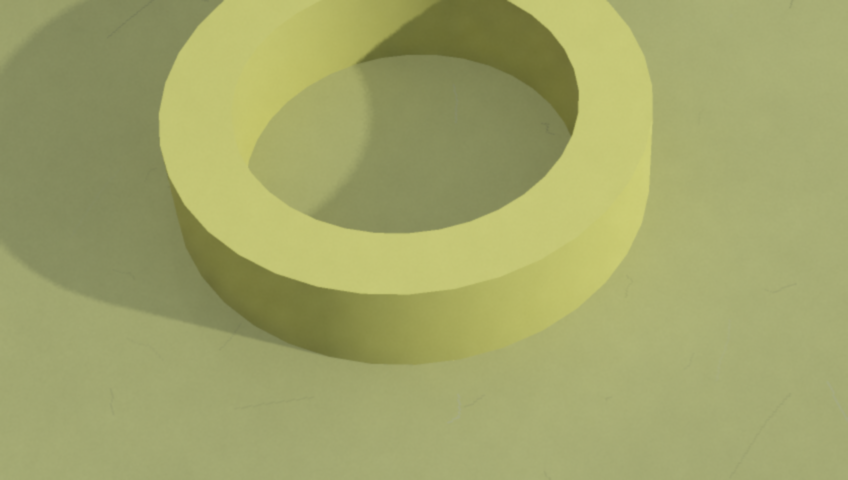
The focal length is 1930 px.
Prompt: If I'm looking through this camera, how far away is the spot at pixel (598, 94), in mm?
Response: 419

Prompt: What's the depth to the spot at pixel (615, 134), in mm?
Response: 412

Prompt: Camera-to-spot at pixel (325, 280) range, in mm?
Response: 391

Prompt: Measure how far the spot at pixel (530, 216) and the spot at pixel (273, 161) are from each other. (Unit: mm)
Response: 74

